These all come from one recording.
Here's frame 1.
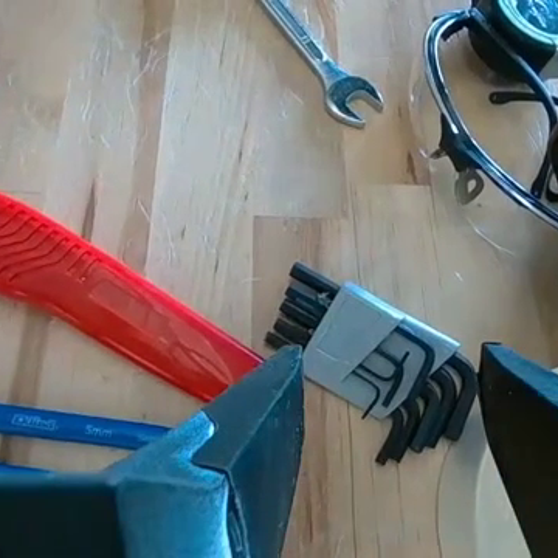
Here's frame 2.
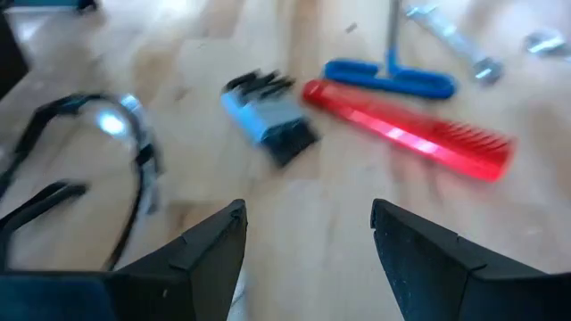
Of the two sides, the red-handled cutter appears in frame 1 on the left.
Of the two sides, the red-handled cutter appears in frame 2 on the right.
